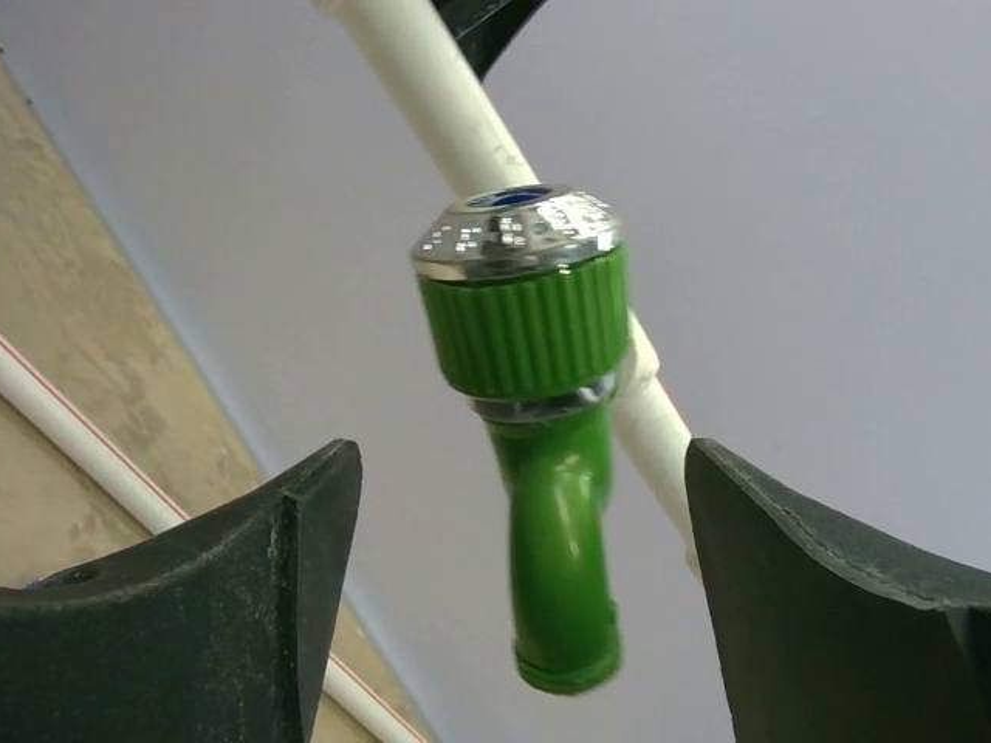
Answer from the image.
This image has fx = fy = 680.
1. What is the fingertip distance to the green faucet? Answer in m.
0.04m
